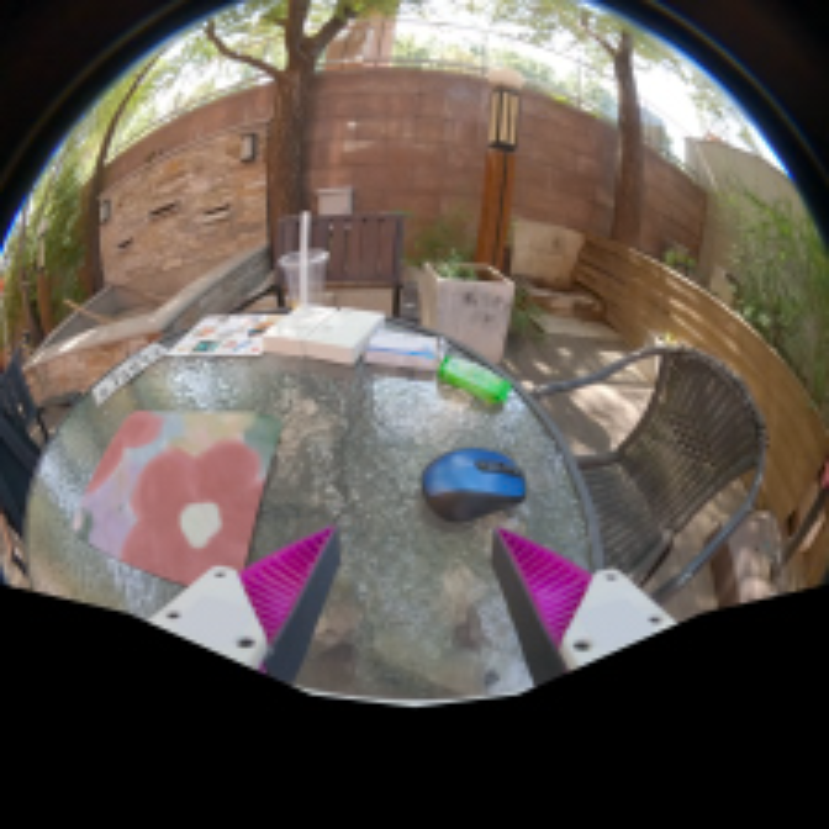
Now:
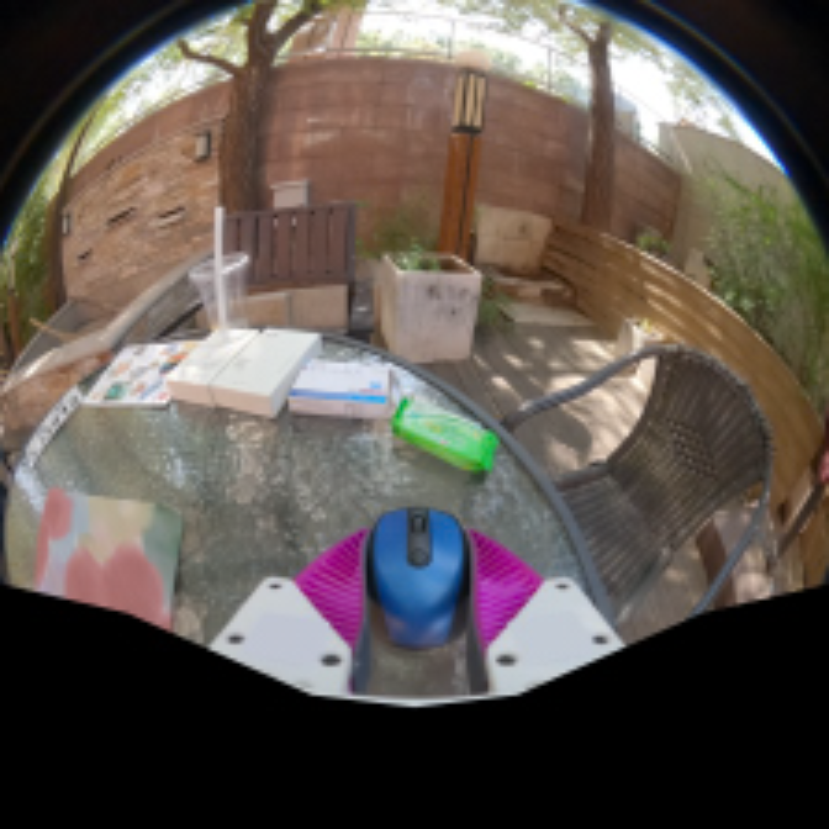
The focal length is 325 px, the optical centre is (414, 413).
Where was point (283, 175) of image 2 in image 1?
[327, 182]
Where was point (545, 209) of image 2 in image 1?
[578, 224]
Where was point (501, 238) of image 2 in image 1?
[535, 252]
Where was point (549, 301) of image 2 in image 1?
[579, 314]
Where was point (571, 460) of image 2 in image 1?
hidden
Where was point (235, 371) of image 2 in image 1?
[323, 332]
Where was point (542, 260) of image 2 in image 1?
[574, 275]
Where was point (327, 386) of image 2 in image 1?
[393, 346]
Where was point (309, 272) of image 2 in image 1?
[360, 273]
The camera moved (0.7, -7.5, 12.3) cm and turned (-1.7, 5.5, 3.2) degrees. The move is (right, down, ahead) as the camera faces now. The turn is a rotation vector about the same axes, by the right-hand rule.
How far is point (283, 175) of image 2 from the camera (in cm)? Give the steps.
Same point in image 1: (327, 182)
Lens distortion: too large to triangulate
Estimated depth ≈ 217.2 cm
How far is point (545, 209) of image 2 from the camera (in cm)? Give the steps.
Same point in image 1: (578, 224)
Lens distortion: too large to triangulate
Estimated depth ≈ 281.3 cm
